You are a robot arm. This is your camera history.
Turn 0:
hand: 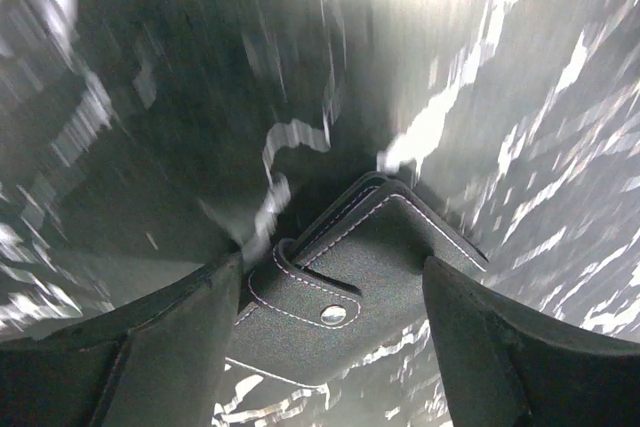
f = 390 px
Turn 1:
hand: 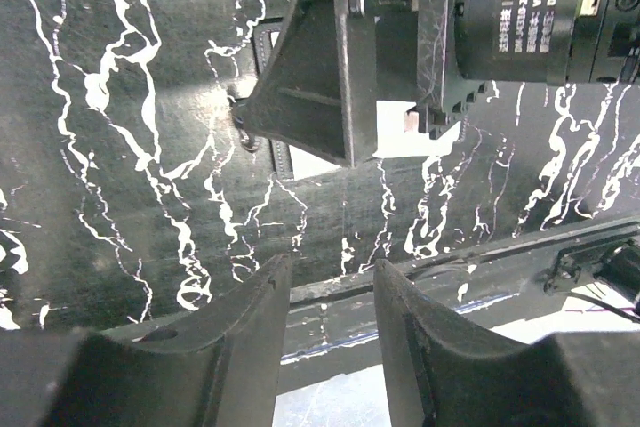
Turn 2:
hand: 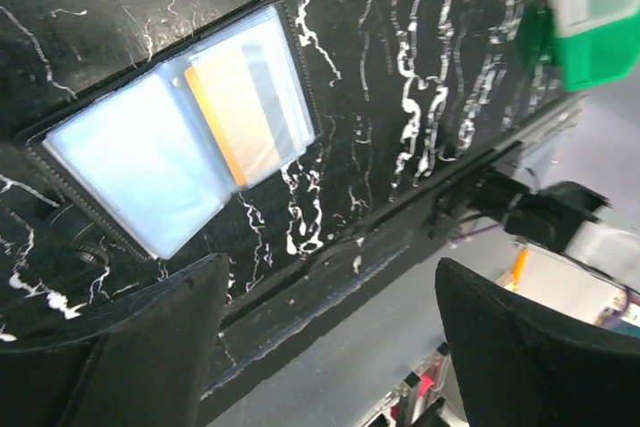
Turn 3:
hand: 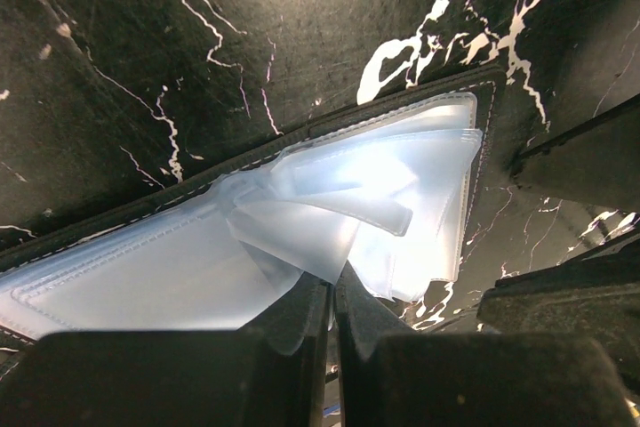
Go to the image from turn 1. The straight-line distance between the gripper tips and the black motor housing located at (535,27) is 10.8 cm.
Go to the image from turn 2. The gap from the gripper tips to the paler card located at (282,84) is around 13.9 cm.
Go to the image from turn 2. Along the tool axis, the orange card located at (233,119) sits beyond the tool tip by 11.0 cm.
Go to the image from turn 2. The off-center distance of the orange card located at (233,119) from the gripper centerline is 5.9 cm left.
